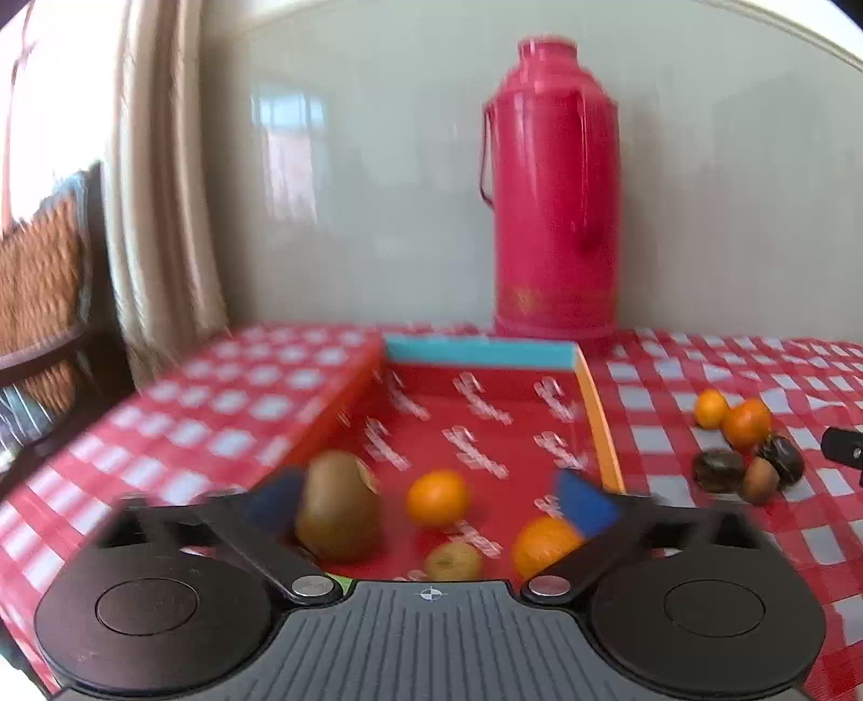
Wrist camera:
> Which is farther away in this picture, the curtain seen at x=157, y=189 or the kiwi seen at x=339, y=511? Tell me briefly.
The curtain, I'd say.
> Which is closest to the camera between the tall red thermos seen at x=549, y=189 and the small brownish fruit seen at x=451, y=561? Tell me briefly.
The small brownish fruit.
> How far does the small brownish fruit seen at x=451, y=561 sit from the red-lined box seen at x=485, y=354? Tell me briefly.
Roughly 7.6 inches in a straight line.
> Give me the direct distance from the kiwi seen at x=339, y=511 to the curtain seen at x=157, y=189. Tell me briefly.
Looks like 24.4 inches.
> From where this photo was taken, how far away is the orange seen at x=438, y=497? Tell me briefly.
Depth: 8.0 inches.
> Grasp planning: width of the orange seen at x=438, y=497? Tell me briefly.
Just about 1.4 inches.
